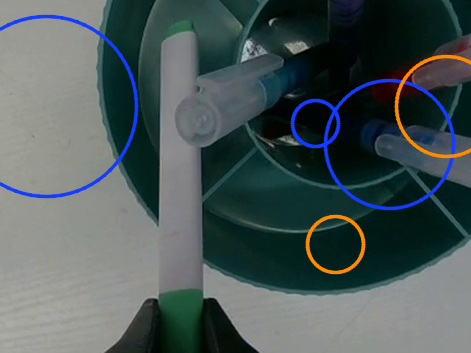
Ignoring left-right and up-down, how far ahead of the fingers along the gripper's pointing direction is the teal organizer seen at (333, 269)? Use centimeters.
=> Only counting the approach direction, the teal organizer seen at (333, 269) is forward of the fingertip plane by 3.4 cm.
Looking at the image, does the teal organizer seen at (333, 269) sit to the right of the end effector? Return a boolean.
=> true
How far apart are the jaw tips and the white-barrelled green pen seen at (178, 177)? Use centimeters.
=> Distance from the fingertips to the white-barrelled green pen seen at (178, 177): 3.5 cm.
